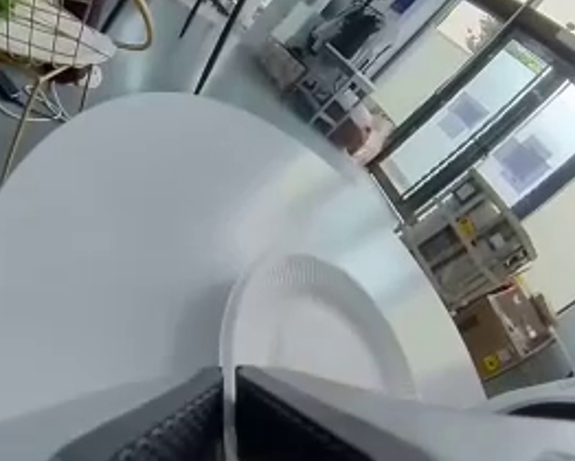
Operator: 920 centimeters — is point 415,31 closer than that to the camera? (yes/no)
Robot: yes
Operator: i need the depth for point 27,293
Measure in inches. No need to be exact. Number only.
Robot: 3
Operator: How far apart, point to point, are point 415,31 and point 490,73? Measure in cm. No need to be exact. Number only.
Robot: 111
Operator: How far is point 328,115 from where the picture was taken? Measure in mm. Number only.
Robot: 3685
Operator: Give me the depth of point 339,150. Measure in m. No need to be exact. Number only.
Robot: 3.76
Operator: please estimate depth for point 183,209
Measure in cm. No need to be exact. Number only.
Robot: 16
